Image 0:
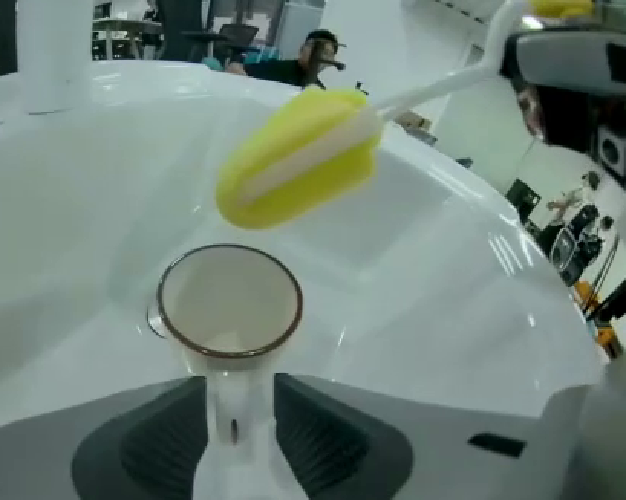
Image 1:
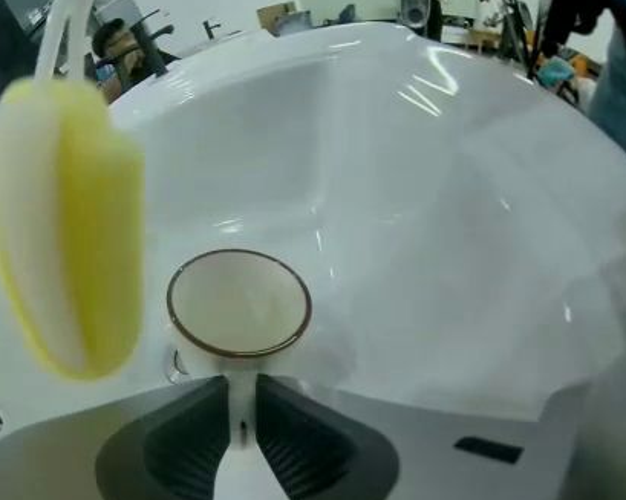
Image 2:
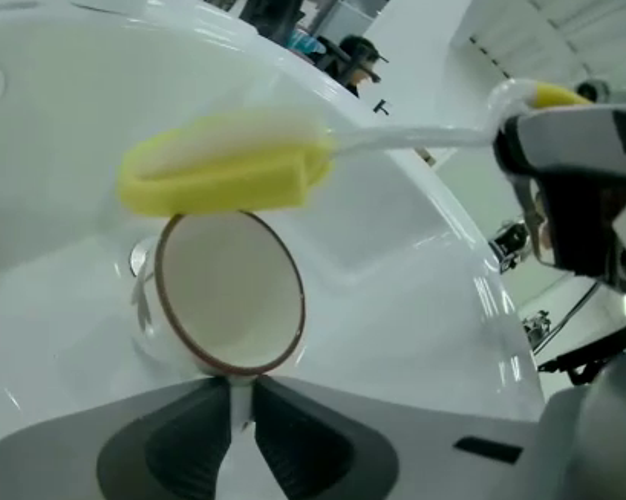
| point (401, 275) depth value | 27.6 centimetres |
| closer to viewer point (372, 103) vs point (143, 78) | Point (143, 78) |
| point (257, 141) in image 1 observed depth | 21.7 centimetres |
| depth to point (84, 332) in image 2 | 9.8 centimetres |
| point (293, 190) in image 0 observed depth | 9.9 centimetres |
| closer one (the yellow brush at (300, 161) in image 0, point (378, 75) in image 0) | The yellow brush at (300, 161) in image 0 |
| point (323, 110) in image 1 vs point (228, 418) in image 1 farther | Point (323, 110) in image 1 |
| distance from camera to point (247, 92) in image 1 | 18.8 centimetres |
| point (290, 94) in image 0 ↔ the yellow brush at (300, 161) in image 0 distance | 24.8 centimetres |
